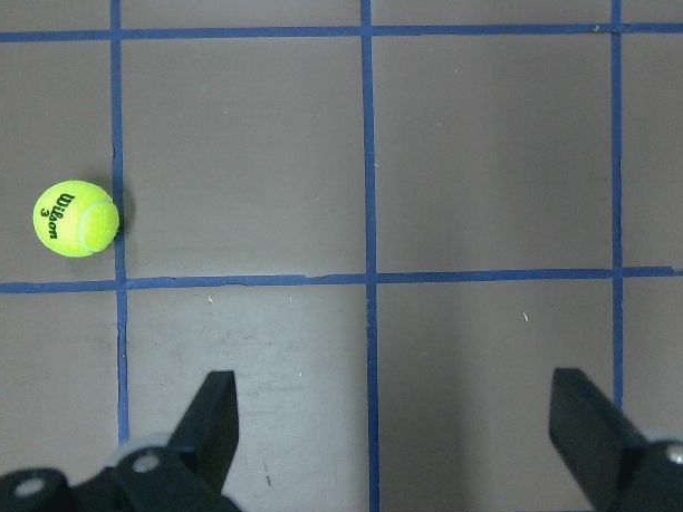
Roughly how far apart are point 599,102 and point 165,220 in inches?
16.99

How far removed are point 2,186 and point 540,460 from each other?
0.575m

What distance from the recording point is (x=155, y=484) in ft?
0.305

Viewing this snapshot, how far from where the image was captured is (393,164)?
1.634 ft

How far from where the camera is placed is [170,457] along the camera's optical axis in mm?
103

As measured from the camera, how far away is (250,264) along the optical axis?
0.499 meters

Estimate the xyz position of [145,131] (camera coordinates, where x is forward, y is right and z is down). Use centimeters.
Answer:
(49.8, -18.5, -11.8)

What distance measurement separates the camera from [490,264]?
49.8 cm

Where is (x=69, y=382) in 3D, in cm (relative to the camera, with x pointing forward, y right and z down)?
(50.0, -25.7, 12.0)

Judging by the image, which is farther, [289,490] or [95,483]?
[289,490]

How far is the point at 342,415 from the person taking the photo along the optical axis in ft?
1.638

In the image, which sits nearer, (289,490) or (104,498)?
(104,498)

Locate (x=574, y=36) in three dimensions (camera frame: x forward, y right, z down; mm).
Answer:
(497, 225, -212)

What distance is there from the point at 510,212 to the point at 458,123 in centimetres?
9.9

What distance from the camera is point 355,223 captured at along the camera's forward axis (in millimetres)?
498

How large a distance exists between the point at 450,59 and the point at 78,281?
0.411 metres

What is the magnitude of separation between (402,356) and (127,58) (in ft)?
1.260

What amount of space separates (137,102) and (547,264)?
0.420 m

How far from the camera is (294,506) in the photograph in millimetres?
500

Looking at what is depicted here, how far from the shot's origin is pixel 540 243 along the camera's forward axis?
19.62 inches
